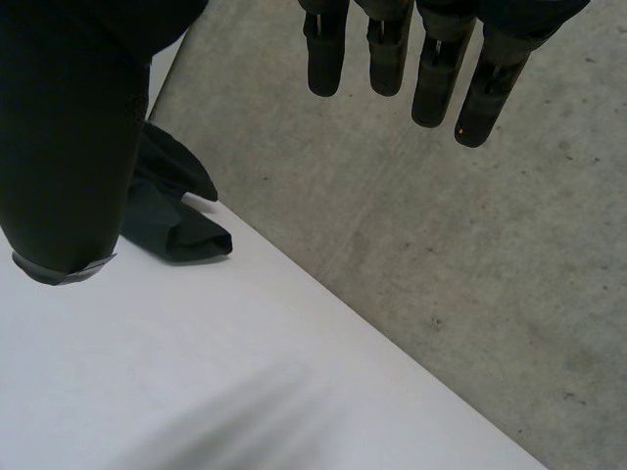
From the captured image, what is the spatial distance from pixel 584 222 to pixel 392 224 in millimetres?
276

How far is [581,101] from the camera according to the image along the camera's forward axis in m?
0.541

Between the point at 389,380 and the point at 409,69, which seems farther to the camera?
the point at 409,69

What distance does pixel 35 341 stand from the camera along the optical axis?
0.285 m

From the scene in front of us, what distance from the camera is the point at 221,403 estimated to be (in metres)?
0.330

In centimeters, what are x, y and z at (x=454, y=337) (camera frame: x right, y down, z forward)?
(23.2, 17.0, 61.9)

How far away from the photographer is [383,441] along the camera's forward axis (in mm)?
405

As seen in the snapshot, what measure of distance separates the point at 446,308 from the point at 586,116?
34.5cm

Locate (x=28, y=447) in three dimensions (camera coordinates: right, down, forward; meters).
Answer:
(-0.163, 0.126, 0.222)

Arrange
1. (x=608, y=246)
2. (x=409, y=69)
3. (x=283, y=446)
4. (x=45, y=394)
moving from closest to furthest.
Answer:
1. (x=45, y=394)
2. (x=283, y=446)
3. (x=608, y=246)
4. (x=409, y=69)

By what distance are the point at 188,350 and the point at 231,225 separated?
1.293 ft

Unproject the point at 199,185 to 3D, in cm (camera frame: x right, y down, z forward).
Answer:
(-18.6, -7.8, 64.9)

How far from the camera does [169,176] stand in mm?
597

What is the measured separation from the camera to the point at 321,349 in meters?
0.505

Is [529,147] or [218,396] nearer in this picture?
[218,396]

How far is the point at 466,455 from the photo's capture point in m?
0.468

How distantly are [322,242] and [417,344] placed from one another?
243mm

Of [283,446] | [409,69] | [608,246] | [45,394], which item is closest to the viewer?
[45,394]

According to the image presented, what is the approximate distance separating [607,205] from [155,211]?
2.015 ft

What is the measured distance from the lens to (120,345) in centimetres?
32.5

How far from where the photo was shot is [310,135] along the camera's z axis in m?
0.735

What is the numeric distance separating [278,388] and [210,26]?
78.8 centimetres
